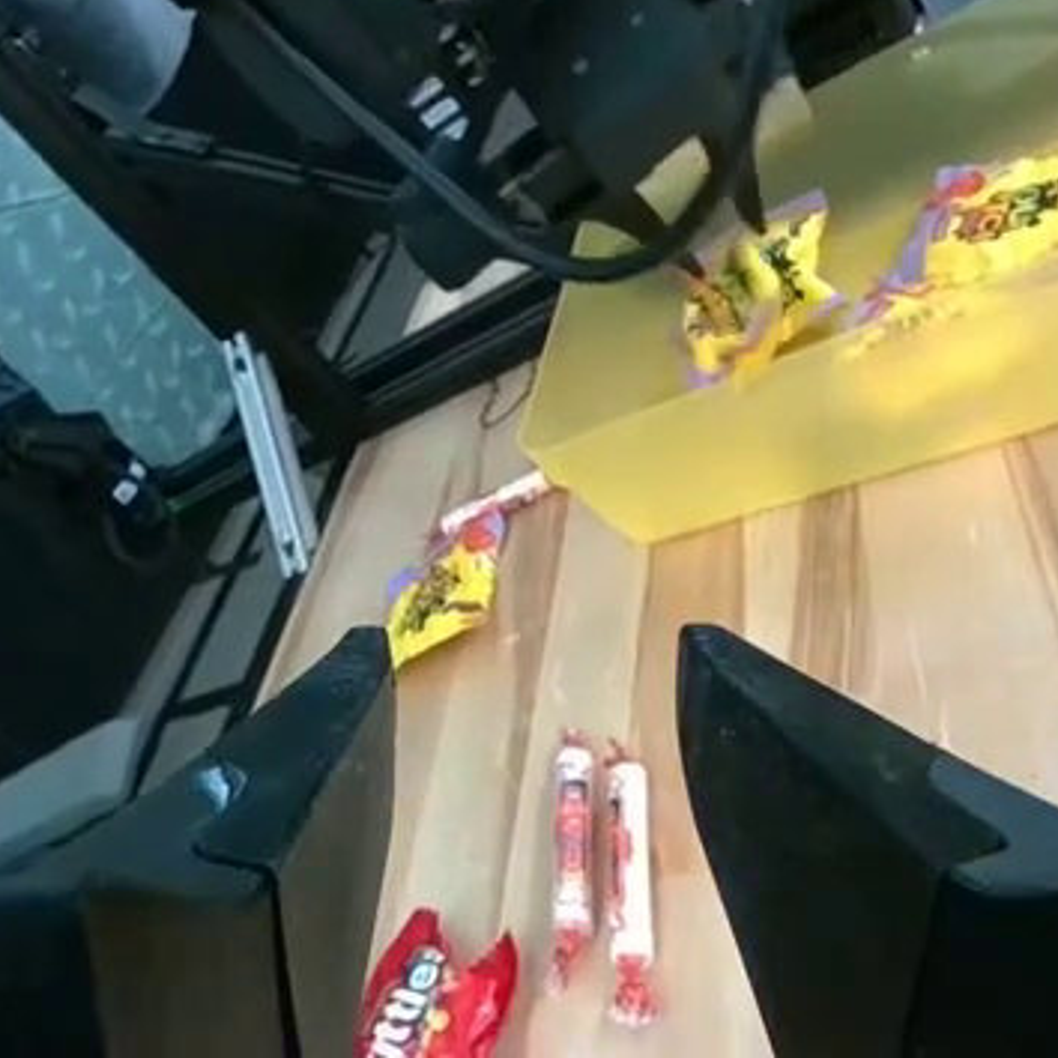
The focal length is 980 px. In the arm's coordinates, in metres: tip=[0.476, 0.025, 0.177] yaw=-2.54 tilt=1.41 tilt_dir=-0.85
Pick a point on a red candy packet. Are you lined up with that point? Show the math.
Red candy packet: at (434, 1002)
Spot straight below the gripper: below the image
Gap right in the image ≈ -0.137 m
Gap up in the image ≈ 0.087 m
Image right, in the arm's axes = (cos(yaw), sin(yaw)) = (cos(-2.54), sin(-2.54)) = (-0.824, -0.566)
Image up, in the arm's axes = (-sin(yaw), cos(yaw)) = (0.566, -0.824)
Move = gap right × image right + gap up × image up = -0.137 × (-0.824, -0.566) + 0.087 × (0.566, -0.824) = (0.162, 0.006) m
Goal = tip + move = (0.476, 0.025) + (0.162, 0.006) = (0.638, 0.031) m
Length of the move = √(0.162² + 0.006²) = 0.162 m
Lined up (within 0.02 m)? 0.162 ≥ 0.02, so no
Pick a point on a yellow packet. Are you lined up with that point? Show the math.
Yellow packet: at (443, 593)
Spot straight below the gripper: below the image
Gap right in the image ≈ -0.132 m
Gap up in the image ≈ 0.279 m
Image right, in the arm's axes = (cos(yaw), sin(yaw)) = (cos(-2.54), sin(-2.54)) = (-0.824, -0.566)
Image up, in the arm's axes = (-sin(yaw), cos(yaw)) = (0.566, -0.824)
Move = gap right × image right + gap up × image up = -0.132 × (-0.824, -0.566) + 0.279 × (0.566, -0.824) = (0.267, -0.155) m
Goal = tip + move = (0.476, 0.025) + (0.267, -0.155) = (0.743, -0.130) m
Length of the move = √(0.267² + (-0.155)²) = 0.309 m
Lined up (within 0.02 m)? 0.309 ≥ 0.02, so no
